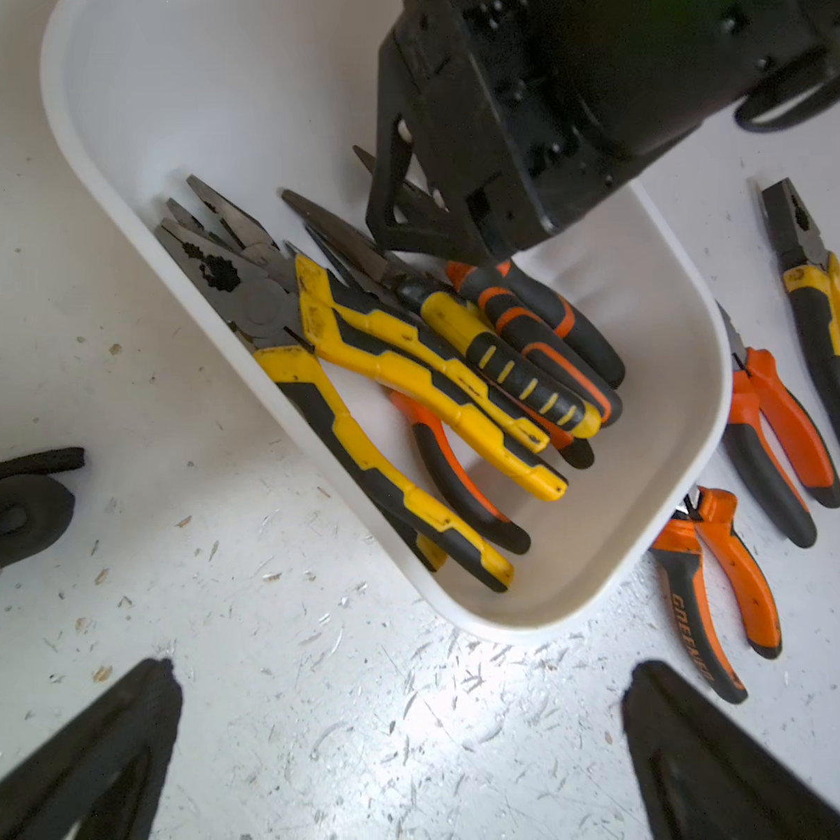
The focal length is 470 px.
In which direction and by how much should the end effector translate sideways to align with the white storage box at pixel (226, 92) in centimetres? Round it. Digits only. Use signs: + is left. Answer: +8
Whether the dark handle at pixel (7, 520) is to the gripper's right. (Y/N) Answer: N
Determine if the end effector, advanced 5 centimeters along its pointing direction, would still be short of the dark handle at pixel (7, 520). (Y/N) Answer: Y
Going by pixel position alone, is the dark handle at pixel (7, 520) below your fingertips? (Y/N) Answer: N
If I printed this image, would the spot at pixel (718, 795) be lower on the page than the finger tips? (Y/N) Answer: Y
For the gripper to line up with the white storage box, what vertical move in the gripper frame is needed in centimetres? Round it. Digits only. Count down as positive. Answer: -11
